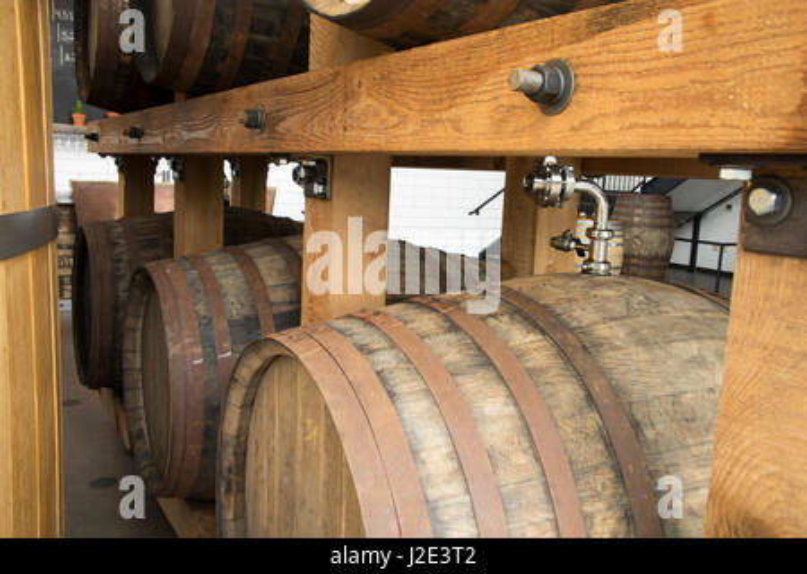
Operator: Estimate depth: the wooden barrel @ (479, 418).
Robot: I'd say 1.52 meters.
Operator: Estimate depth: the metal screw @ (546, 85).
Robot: I'd say 1.30 meters.
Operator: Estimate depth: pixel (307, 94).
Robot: I'd say 1.86 meters.
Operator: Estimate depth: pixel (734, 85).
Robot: I'd say 1.12 meters.
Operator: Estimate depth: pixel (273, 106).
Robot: I'd say 1.98 meters.
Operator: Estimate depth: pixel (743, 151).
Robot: I'd say 1.12 meters.
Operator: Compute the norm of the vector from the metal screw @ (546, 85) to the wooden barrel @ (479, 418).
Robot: I get 0.50 meters.
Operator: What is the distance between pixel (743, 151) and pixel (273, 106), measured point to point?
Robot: I get 1.08 meters.
